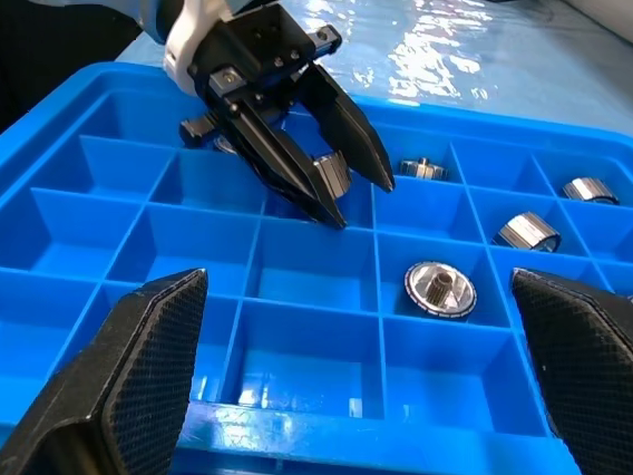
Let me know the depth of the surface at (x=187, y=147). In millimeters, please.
That's 233mm.
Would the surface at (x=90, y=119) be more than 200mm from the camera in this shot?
Yes.
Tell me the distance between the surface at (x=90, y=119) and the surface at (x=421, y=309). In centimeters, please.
Around 20.1cm.
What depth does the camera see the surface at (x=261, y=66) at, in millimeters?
About 187mm.
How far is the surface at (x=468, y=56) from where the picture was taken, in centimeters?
About 53.7cm from the camera.
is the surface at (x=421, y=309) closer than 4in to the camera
No.
